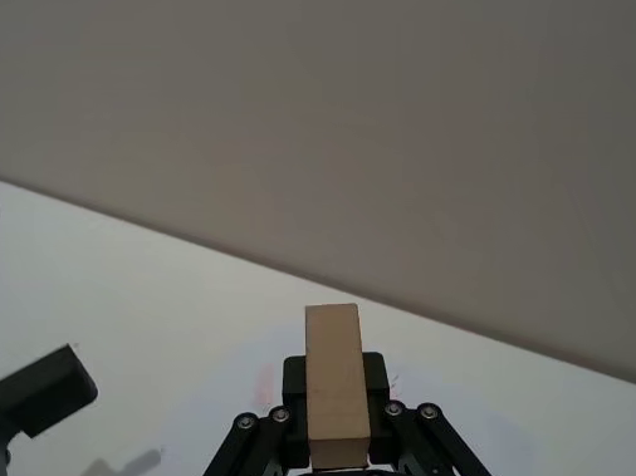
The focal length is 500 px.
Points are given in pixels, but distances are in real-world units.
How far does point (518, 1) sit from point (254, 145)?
0.672ft

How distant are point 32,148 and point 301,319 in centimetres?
34.9

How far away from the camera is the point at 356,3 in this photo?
0.282 m

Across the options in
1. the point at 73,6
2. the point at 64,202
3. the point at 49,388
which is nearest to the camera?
the point at 49,388

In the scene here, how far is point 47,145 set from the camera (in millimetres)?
500

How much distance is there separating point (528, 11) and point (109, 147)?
1.203 ft

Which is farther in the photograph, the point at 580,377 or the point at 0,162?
the point at 0,162

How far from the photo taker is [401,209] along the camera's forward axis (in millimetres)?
352

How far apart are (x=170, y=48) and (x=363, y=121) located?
0.155 m

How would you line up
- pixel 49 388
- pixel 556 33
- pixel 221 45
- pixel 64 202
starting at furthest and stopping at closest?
pixel 64 202, pixel 221 45, pixel 556 33, pixel 49 388

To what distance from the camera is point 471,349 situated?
36.4 centimetres

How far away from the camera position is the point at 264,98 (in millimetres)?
349

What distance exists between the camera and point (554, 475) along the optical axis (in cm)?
29.0

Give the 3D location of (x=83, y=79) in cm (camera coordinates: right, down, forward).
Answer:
(-20.0, -13.5, 42.1)

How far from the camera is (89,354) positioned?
365 mm

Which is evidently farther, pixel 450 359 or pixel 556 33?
pixel 450 359

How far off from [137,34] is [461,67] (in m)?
0.238

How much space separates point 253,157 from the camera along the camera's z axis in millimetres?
387

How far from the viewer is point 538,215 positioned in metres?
0.308

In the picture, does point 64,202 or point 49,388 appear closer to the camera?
point 49,388

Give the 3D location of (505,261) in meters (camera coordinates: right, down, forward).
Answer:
(0.129, 0.016, 0.339)

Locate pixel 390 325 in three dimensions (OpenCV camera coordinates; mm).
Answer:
(56, 68, 383)

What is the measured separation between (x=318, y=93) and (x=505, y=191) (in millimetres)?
136
